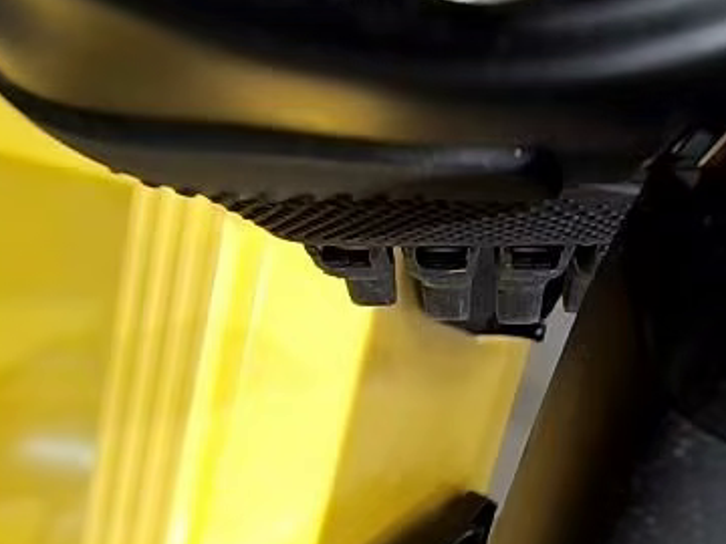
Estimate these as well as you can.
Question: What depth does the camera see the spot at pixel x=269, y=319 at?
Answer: approximately 0.281m

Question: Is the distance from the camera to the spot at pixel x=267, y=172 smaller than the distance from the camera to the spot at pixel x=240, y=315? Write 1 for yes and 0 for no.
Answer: 1

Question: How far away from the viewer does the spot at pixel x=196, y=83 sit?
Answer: approximately 0.062m

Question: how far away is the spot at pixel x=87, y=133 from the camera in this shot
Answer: approximately 0.070m

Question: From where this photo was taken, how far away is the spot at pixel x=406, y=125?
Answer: approximately 0.060m

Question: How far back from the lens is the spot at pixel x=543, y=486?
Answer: approximately 0.073m

